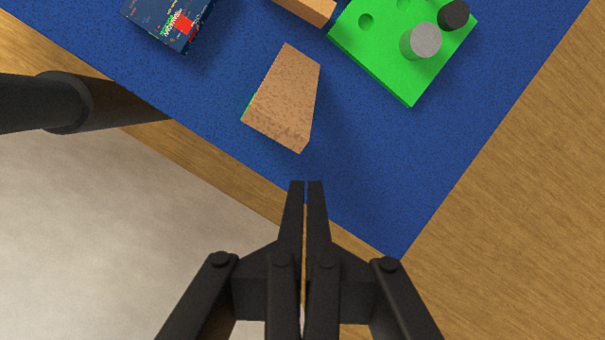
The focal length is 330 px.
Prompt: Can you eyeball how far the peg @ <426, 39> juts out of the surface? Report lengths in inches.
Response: About 1.5 inches.

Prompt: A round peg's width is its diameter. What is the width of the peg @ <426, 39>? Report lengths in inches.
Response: About 2.0 inches.

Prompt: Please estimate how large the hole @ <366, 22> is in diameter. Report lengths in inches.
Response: About 1.0 inches.

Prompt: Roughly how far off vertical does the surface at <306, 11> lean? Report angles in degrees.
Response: About 1°.

